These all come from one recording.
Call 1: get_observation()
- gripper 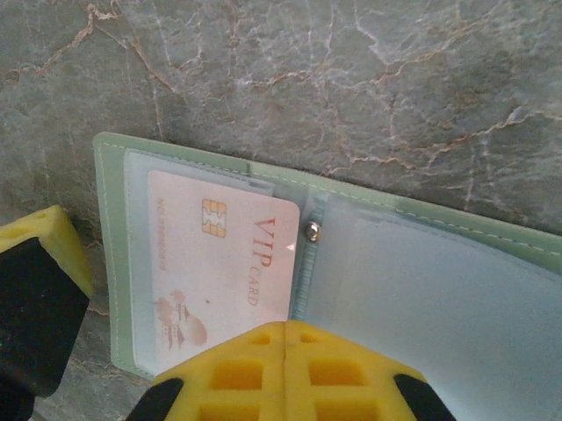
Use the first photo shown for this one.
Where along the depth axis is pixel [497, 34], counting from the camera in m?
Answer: 0.072
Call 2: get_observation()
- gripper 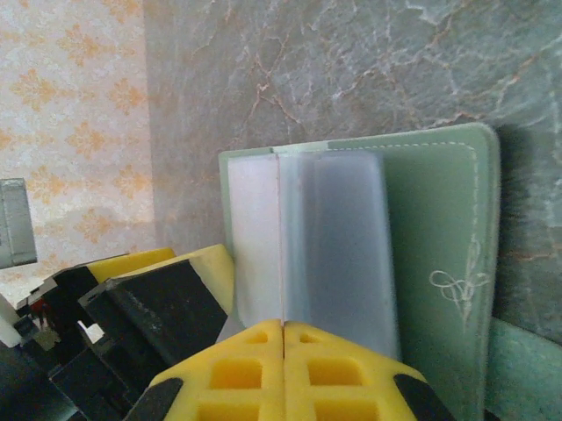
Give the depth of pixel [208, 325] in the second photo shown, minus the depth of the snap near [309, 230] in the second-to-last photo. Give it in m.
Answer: 0.062
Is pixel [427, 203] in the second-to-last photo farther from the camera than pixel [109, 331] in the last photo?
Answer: No.
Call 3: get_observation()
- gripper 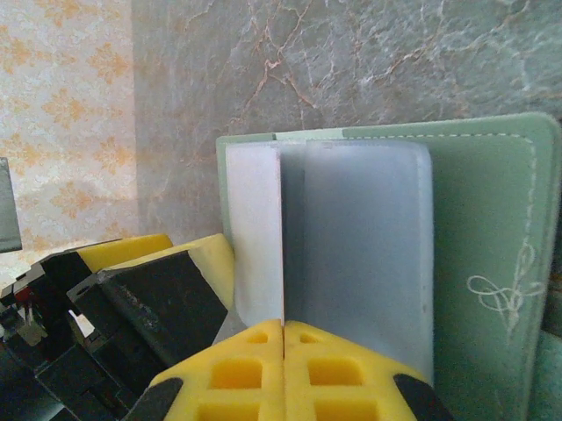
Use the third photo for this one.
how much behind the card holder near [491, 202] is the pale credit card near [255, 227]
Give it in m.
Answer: 0.086
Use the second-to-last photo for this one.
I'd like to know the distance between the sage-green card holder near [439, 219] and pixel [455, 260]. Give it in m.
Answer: 0.010
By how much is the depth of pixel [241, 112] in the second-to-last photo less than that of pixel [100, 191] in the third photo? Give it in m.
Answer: 0.366
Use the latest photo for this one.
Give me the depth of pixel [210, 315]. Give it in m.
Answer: 0.155
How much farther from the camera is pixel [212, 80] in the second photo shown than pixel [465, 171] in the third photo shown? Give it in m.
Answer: 0.166
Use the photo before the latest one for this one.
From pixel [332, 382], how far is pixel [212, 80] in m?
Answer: 0.219
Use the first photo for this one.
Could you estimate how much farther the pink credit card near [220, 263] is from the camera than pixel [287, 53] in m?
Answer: 0.024
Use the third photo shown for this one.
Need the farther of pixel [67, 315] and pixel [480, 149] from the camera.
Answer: pixel [67, 315]
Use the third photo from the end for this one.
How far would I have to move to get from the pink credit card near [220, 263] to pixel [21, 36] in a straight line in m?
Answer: 0.126
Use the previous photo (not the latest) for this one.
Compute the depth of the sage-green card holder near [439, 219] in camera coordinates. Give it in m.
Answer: 0.079
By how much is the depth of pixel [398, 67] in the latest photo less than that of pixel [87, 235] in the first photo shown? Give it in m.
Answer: 0.059
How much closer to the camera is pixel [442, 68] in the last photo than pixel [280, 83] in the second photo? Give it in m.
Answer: 0.070
